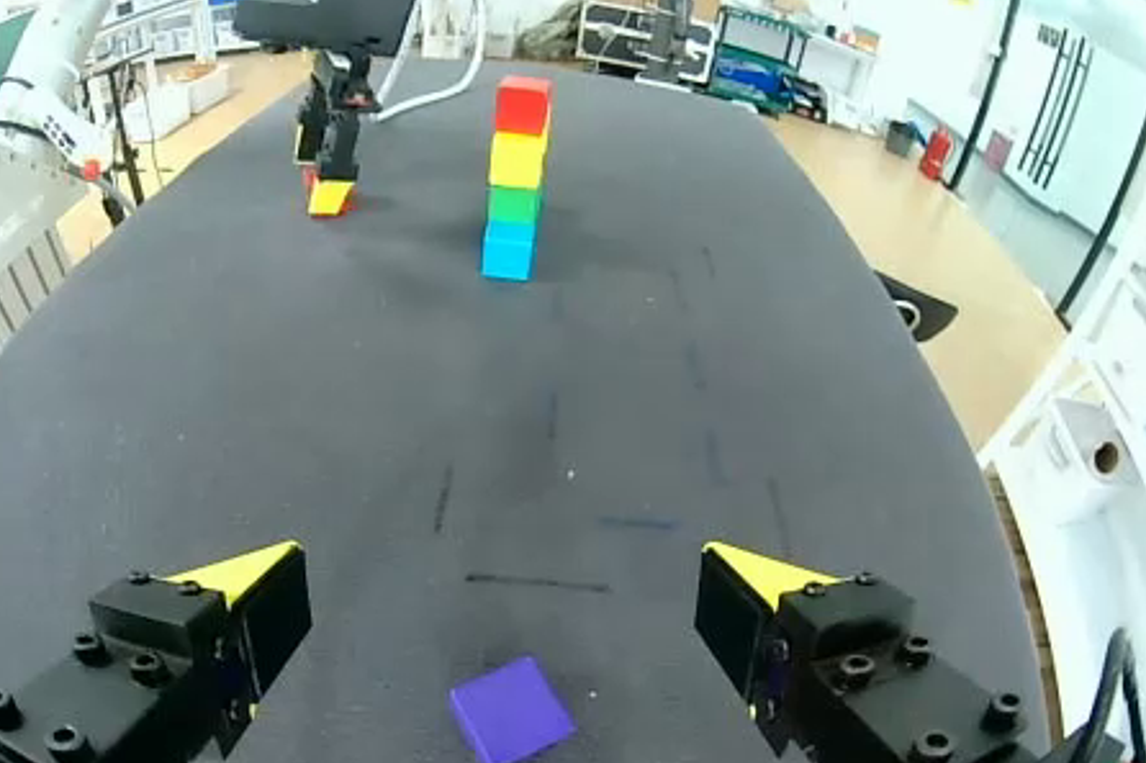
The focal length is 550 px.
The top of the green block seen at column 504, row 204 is 53 millimetres above the table.
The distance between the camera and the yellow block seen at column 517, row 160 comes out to 314 millimetres.
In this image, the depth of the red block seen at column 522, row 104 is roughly 297 millimetres.
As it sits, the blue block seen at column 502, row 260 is 22 millimetres tall.
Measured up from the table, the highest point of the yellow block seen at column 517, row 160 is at 86 millimetres.
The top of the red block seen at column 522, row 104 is 119 millimetres above the table.
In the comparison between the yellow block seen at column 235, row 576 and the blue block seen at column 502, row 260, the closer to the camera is the yellow block.
